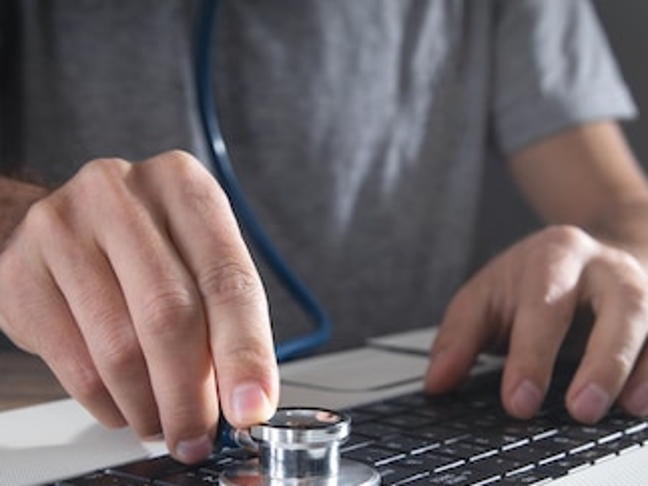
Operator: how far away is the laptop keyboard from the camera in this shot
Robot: Roughly 60.2 cm.
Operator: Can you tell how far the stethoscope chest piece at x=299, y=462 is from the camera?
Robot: Roughly 55.7 cm.
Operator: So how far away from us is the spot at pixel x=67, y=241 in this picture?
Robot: Roughly 62.3 cm.
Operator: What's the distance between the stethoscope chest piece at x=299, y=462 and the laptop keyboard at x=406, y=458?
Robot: Roughly 5.6 cm.
